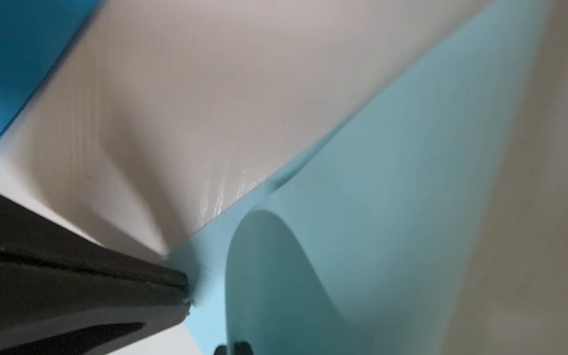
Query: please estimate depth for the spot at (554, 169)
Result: 7.6cm
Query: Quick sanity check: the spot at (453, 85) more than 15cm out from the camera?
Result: No
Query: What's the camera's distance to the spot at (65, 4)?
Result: 10.1cm
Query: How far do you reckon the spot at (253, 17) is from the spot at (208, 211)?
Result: 5.6cm
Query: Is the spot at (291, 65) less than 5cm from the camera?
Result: No
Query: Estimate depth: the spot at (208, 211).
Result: 10.5cm
